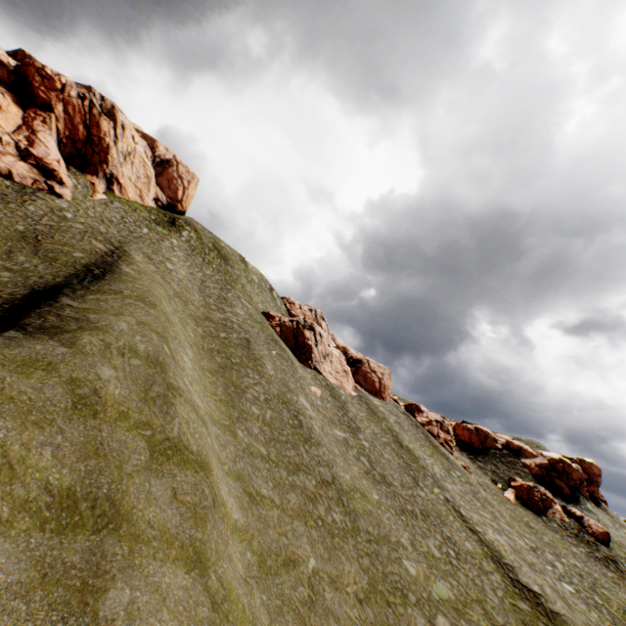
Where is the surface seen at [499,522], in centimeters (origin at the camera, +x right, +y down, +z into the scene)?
(2091, 2354, 3512)

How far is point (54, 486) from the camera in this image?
884cm

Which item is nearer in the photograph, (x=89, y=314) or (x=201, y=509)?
(x=201, y=509)

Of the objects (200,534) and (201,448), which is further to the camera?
(201,448)

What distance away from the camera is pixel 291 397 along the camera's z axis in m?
29.9

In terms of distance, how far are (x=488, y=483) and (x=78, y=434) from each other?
57.2 m

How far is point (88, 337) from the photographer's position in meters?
13.4

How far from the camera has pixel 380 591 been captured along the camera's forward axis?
1788cm

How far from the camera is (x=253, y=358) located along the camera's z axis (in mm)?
31500

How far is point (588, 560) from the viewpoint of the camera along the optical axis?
40.2m

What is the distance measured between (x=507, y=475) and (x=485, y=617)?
40707 millimetres

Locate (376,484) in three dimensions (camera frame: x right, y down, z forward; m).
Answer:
(5.61, 15.27, 27.84)

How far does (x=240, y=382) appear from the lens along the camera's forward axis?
2648 cm

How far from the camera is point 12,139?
31.1 m

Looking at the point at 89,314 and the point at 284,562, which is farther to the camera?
the point at 89,314

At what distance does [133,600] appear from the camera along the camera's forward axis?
25.7 ft

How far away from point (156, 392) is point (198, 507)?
5.12 metres

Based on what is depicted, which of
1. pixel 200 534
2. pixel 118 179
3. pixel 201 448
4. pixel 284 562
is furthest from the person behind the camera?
pixel 118 179

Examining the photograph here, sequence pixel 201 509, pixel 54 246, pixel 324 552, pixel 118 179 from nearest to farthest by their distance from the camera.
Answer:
pixel 201 509, pixel 324 552, pixel 54 246, pixel 118 179

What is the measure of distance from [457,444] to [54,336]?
66.5 m

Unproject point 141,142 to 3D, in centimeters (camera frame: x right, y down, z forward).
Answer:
(-2622, -2607, 4781)

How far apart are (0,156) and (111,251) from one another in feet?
45.8

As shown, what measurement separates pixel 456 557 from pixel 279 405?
60.6ft
